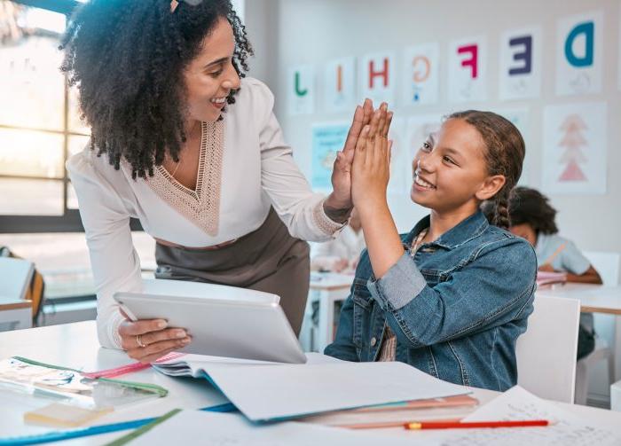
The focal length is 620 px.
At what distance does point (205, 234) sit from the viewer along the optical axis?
1414mm

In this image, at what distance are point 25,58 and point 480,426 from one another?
377 centimetres

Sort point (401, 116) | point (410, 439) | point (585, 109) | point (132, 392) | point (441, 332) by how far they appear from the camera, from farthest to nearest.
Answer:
point (401, 116) → point (585, 109) → point (441, 332) → point (132, 392) → point (410, 439)

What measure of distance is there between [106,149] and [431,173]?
0.66 m

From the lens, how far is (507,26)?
3.65 m

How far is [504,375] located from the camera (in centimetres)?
113

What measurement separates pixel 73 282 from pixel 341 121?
2.12 metres

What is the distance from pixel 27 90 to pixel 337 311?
7.50ft

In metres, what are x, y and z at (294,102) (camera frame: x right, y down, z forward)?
(-0.12, -0.91, 4.70)

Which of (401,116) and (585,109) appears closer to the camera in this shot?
(585,109)

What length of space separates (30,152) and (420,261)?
3155 mm

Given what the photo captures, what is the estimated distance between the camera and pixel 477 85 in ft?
12.3

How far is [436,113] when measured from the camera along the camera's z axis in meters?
3.92

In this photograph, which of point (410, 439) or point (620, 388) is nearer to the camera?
point (410, 439)

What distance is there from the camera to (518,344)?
1220mm

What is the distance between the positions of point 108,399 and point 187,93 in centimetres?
64

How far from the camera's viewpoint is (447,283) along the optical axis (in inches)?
44.0

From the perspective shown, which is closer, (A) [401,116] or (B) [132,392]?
(B) [132,392]

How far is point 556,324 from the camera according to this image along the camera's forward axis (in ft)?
3.88

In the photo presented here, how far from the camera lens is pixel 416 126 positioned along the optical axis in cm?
400

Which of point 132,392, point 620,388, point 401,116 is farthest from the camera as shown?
point 401,116

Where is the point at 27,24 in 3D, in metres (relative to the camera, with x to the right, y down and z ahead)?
(-1.67, -1.18, 3.70)

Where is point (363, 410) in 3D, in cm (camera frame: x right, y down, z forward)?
(6, 21, 70)
